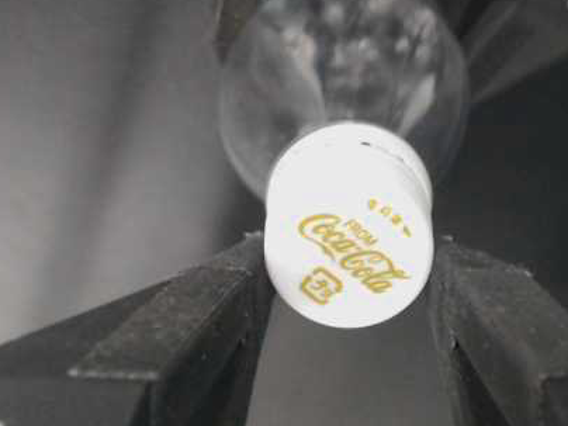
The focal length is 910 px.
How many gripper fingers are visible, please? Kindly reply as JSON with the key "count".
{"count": 2}
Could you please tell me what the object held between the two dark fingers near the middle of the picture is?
A white bottle cap
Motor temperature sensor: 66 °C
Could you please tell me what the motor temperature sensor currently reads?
The motor temperature sensor reads 66 °C.
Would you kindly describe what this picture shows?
A gripper with two dark fingers is holding the white cap of a clear plastic bottle, with gold Coca-Cola lettering printed on the cap.
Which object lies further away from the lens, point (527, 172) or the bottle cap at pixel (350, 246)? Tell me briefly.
My answer is point (527, 172).
